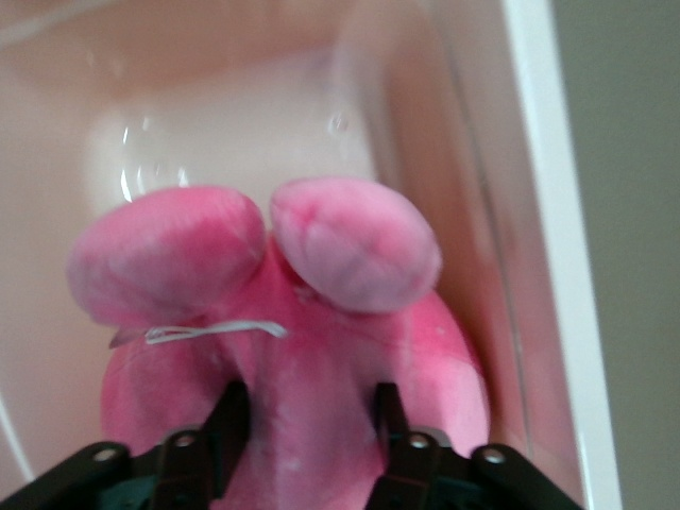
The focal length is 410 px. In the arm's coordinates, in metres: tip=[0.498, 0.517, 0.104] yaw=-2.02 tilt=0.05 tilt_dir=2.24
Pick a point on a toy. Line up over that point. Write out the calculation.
Toy: at (324, 303)
Spot straight below the gripper: (315, 406)
Offset right in the picture ≈ 0.006 m
Offset up in the picture ≈ 0.044 m
Picture right, in the arm's axes = (cos(yaw), sin(yaw)) = (cos(-2.02), sin(-2.02)) = (-0.434, -0.901)
Picture up, in the arm's axes = (-sin(yaw), cos(yaw)) = (0.901, -0.434)
Move = offset right · picture right + offset up · picture up = 0.006 · (-0.434, -0.901) + 0.044 · (0.901, -0.434) = (0.037, -0.025) m
New position = tip + move = (0.498, 0.517) + (0.037, -0.025) = (0.535, 0.492) m
Distance to move = √(0.037² + (-0.025)²) = 0.045 m
Lined up to begin with (within 0.02 m)? 0.045 ≥ 0.02, so no
